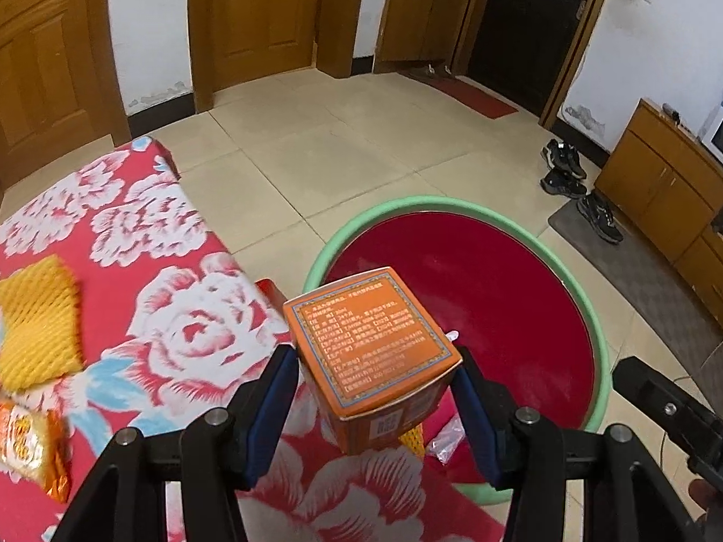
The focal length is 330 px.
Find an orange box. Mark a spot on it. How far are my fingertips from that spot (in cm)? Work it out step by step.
Where the fingertips would meet: pixel (377, 353), depth ≈ 13.1 cm
Orange box: pixel (368, 341), depth ≈ 10.3 cm
Ahead = object depth - fingertip depth = 10.3 - 13.1 = -2.8 cm
Right of the fingertips ≈ -0.3 cm
Down from the fingertips ≈ -1.1 cm
Distance = sqrt(ahead^2 + right^2 + down^2) = sqrt((-2.8)^2 + (-0.3)^2 + (-1.1)^2) = 3.0 cm
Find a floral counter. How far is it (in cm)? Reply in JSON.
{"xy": [177, 299], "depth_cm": 17.0}
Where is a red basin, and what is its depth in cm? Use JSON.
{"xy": [489, 319], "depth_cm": 37.0}
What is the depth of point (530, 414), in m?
0.074
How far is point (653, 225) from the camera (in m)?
1.169
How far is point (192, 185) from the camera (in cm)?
103.8
